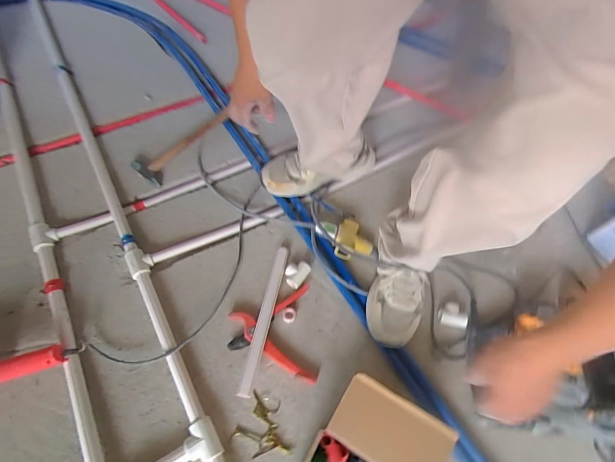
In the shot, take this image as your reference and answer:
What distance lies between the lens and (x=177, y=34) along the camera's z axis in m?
1.21

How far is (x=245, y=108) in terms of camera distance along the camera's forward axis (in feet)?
2.13

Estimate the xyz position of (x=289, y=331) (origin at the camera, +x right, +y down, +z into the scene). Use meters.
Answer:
(-0.036, 0.204, 0.724)

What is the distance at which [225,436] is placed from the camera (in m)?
0.62

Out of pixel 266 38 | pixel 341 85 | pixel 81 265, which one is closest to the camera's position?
pixel 266 38

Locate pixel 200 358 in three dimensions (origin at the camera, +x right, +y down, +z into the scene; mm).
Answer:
(-204, 243, 679)

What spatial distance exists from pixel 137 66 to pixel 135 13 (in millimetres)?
369

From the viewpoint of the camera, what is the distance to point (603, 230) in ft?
2.82

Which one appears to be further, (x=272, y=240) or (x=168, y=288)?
(x=272, y=240)

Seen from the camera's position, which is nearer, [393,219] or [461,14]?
[393,219]

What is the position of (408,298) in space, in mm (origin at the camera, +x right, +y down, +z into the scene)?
(200, 134, 707)

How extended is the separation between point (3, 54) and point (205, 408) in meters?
1.17

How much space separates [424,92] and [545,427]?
2.939 feet

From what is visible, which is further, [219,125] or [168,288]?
[219,125]

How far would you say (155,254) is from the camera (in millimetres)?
781

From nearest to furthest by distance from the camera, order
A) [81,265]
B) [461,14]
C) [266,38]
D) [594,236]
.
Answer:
1. [266,38]
2. [81,265]
3. [594,236]
4. [461,14]

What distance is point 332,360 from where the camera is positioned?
2.328 ft

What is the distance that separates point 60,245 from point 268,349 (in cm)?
51.9

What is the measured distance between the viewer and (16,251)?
85.6cm

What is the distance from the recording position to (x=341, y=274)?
2.576 feet

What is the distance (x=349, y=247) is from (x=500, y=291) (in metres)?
0.37

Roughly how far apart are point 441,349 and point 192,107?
3.055ft

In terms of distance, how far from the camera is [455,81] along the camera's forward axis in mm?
1058
